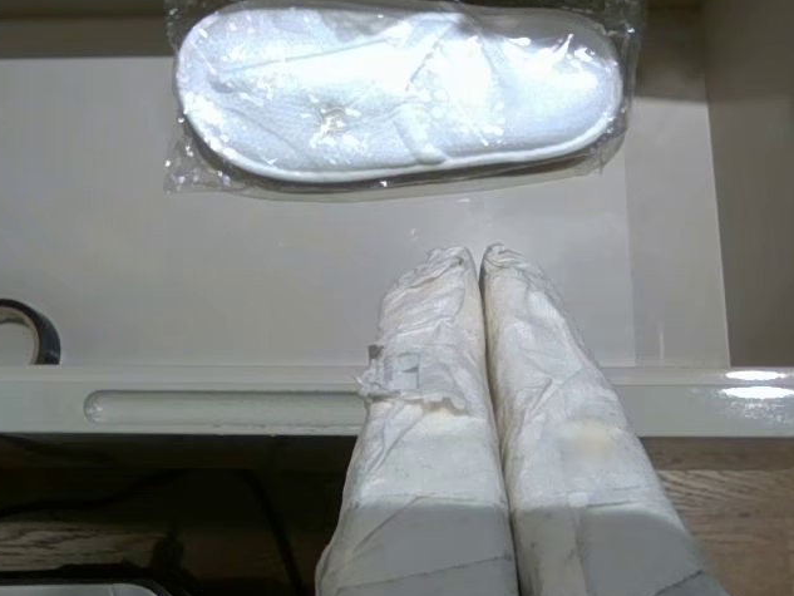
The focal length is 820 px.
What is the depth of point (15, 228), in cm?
51.3
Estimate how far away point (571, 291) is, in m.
0.50
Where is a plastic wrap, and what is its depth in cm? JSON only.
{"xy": [373, 82], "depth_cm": 49.8}
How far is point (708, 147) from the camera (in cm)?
52.5
